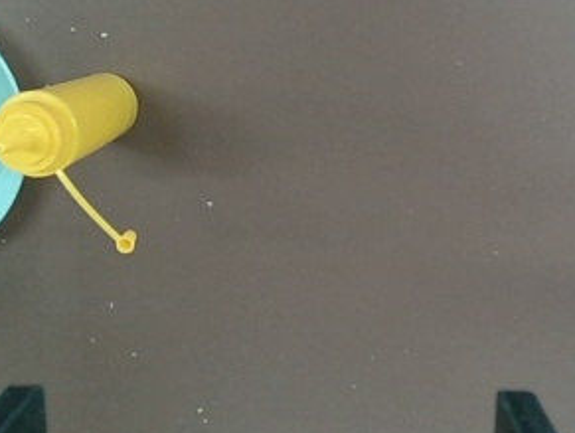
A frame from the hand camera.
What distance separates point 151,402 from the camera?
About 61.7 centimetres.
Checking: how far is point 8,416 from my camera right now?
About 14.2 centimetres.
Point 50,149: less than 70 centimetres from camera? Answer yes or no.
Yes.
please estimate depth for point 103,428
About 62.6 centimetres.
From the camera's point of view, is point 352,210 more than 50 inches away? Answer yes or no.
No.
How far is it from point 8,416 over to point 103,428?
About 50.9 centimetres.
